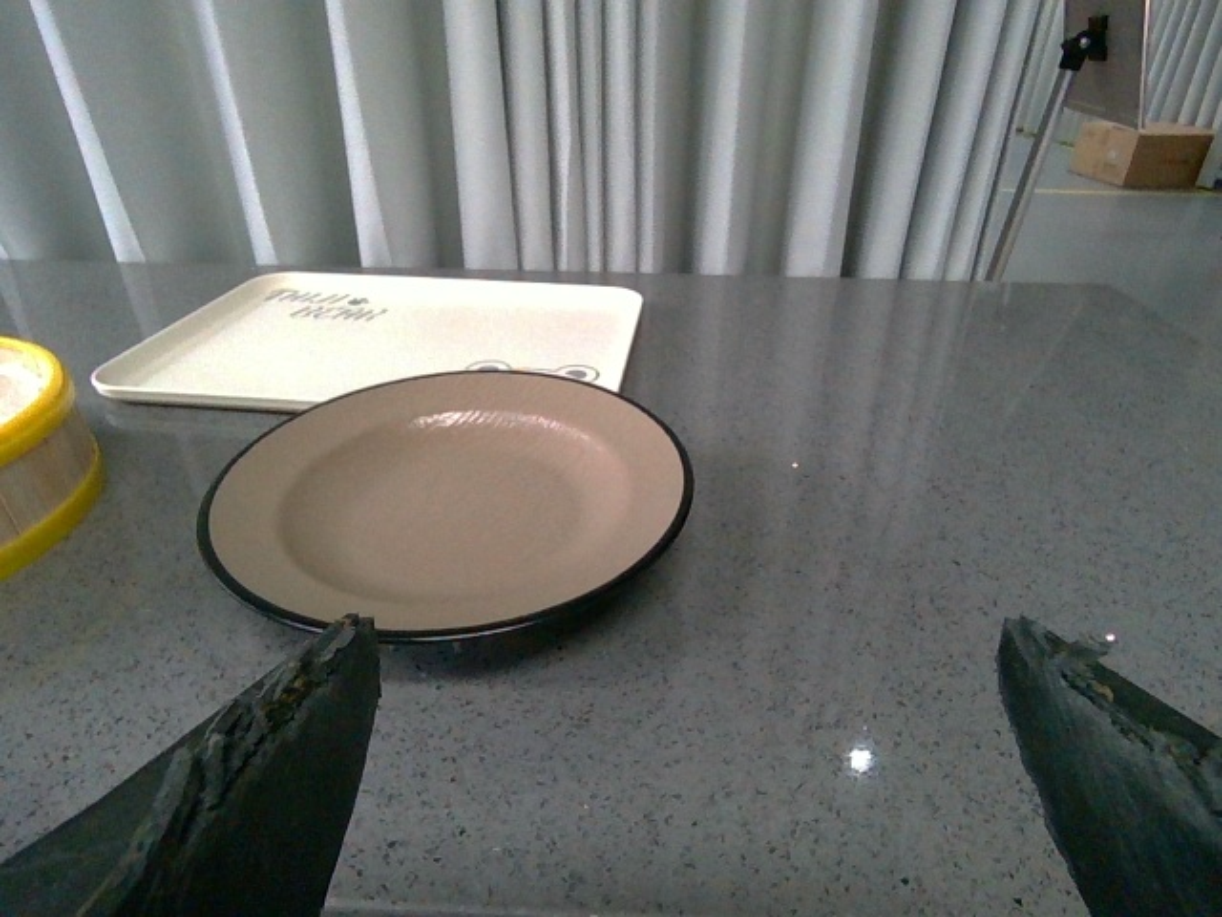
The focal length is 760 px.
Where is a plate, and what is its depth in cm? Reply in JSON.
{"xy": [451, 503], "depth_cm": 39.2}
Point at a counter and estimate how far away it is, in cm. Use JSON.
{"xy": [881, 575], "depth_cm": 37.0}
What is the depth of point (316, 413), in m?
0.410
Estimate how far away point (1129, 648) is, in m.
0.329
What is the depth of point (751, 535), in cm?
39.8
